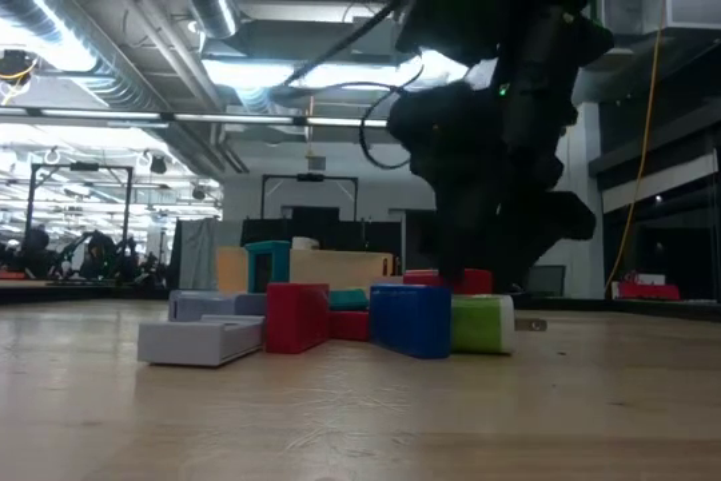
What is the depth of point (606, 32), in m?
0.31
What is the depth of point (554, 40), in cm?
29.1
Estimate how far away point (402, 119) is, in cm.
25.6
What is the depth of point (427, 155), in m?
0.33
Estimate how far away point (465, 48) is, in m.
0.30
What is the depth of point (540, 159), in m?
0.28
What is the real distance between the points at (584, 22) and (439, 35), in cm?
9.9
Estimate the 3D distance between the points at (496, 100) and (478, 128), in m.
0.08
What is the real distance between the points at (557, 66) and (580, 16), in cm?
4.2
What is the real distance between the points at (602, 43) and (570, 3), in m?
0.04
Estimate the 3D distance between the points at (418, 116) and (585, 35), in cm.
15.4
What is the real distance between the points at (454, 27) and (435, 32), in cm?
1.3
